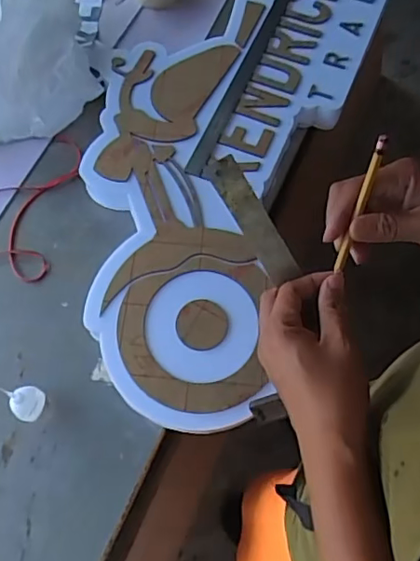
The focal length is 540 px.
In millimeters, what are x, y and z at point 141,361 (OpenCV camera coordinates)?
(-95, 110, 771)

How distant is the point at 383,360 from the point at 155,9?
150.7 centimetres

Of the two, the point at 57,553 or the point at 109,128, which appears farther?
the point at 109,128

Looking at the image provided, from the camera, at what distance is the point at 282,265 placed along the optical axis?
0.47 meters

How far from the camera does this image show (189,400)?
0.76 meters

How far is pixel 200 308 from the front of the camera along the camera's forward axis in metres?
0.80

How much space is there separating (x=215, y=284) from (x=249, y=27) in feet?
1.82

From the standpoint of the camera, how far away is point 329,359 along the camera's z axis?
406 mm

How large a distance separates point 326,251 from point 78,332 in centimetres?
124.5

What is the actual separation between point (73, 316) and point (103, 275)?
94mm

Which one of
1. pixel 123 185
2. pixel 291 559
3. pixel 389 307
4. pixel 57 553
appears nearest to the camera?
pixel 291 559

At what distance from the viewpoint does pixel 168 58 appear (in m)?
0.97

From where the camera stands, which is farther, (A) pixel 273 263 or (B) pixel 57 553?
(B) pixel 57 553

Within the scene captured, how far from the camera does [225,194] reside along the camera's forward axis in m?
0.43

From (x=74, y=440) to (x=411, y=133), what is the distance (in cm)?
165.9

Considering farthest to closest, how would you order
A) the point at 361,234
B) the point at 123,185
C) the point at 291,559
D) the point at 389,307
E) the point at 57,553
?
the point at 389,307, the point at 123,185, the point at 57,553, the point at 291,559, the point at 361,234

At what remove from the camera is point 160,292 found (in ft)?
2.65

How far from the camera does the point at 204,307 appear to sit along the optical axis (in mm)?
796

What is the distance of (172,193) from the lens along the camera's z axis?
87.3 centimetres

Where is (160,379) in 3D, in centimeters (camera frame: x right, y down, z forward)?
(-6.7, 13.3, 76.4)

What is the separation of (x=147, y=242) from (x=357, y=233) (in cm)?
46.5

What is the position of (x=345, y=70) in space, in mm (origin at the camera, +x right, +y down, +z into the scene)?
(253, -389, 973)

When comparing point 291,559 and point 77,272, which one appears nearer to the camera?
point 291,559
